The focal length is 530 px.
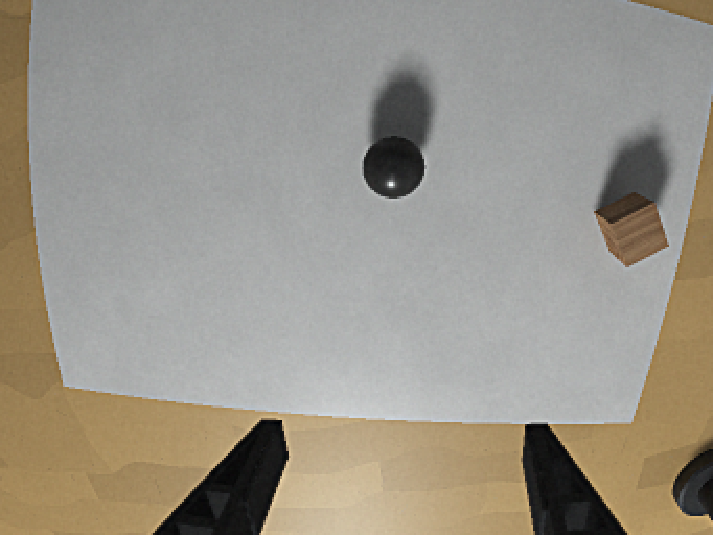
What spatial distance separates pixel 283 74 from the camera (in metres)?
0.36

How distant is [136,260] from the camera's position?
1.381 feet

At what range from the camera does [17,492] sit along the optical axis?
0.54 m

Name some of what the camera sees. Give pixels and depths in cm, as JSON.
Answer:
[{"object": "ball", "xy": [394, 168], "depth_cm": 34.0}, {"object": "block", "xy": [632, 228], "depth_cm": 34.5}]

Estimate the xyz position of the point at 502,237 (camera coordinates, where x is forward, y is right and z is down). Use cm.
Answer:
(39.3, 11.0, -2.3)

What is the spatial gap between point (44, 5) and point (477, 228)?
0.40 meters

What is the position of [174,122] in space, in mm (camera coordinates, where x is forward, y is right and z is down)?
(382, -140, -108)

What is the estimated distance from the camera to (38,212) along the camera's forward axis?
41.3cm

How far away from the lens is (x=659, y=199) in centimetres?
37.2

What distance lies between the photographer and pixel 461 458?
1.531ft

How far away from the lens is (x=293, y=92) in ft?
1.21

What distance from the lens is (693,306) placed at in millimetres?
400
